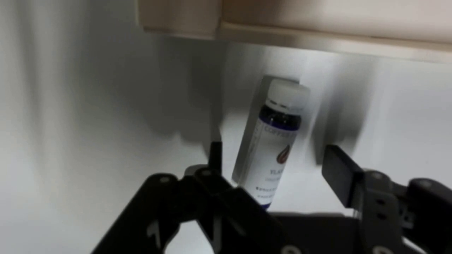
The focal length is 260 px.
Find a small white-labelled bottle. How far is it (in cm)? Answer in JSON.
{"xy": [268, 158], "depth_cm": 14.8}
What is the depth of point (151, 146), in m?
0.16
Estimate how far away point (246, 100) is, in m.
0.15
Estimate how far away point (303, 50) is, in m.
0.14
